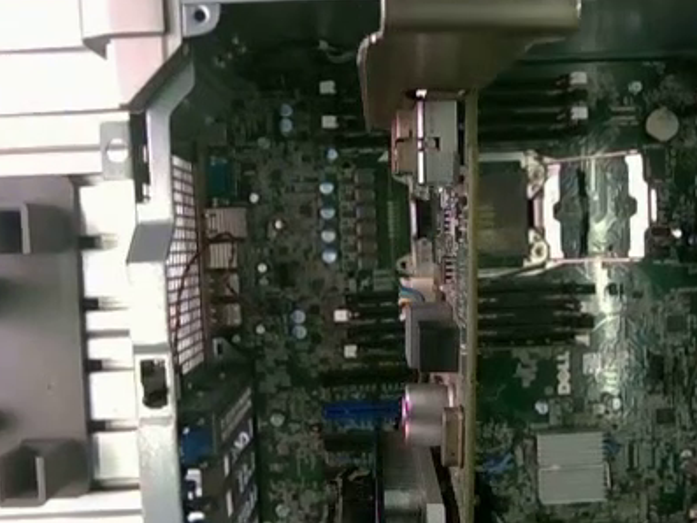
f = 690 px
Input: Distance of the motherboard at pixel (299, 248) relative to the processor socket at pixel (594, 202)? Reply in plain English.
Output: The motherboard at pixel (299, 248) lies at a distance from the processor socket at pixel (594, 202) of about 18.0 cm.
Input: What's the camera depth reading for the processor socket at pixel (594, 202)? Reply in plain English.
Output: The processor socket at pixel (594, 202) has a depth from the camera of 40.8 cm.
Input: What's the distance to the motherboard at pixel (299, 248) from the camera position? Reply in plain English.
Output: From where the picture was taken, the motherboard at pixel (299, 248) is about 42.6 cm away.
